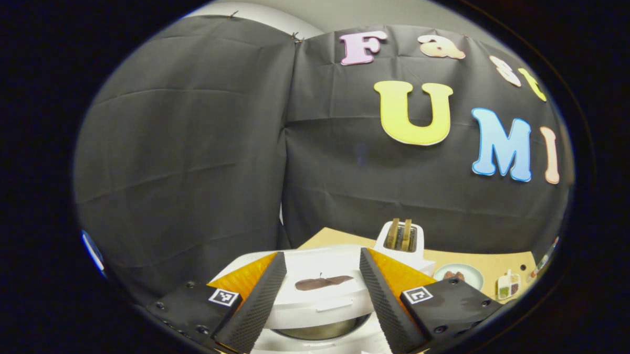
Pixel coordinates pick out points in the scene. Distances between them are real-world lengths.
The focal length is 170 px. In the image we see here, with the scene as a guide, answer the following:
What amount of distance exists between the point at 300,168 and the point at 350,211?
0.318 m

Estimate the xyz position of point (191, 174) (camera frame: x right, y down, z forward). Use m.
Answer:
(-0.423, -0.011, 0.463)

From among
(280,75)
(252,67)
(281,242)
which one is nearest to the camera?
(252,67)

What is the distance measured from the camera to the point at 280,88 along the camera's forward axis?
69.5cm

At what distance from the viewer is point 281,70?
67.7 centimetres

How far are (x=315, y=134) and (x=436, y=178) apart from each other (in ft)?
1.719

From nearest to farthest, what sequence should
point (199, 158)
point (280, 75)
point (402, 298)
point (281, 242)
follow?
point (402, 298) → point (199, 158) → point (280, 75) → point (281, 242)

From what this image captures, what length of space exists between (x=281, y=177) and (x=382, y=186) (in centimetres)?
45.8

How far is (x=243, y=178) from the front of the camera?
0.631 metres

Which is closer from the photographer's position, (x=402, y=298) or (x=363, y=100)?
(x=402, y=298)

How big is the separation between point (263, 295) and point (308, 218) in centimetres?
72.1

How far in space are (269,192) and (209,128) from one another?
1.333 ft

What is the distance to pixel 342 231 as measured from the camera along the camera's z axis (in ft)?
2.265

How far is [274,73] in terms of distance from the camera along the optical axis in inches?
25.77

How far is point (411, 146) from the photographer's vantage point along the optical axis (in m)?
0.503

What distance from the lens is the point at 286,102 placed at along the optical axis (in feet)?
2.468

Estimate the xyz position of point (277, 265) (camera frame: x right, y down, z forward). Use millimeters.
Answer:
(-32, 85, 121)

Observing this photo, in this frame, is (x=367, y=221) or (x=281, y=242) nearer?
(x=367, y=221)

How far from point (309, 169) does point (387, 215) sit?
1.311ft

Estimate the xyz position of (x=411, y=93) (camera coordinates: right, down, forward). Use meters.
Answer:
(0.352, -0.355, 0.468)

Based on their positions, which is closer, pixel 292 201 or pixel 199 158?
pixel 199 158

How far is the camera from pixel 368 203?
61.8 centimetres

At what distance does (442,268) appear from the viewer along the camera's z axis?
351 mm
